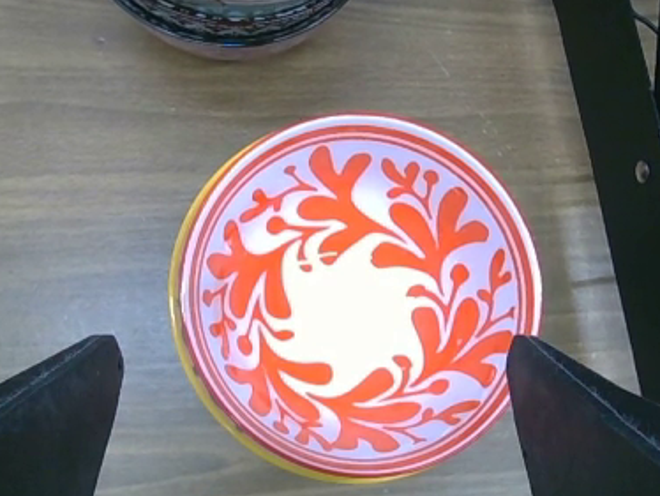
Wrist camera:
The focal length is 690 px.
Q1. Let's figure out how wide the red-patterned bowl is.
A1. Approximately 0.118 m

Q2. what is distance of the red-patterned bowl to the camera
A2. Approximately 0.261 m

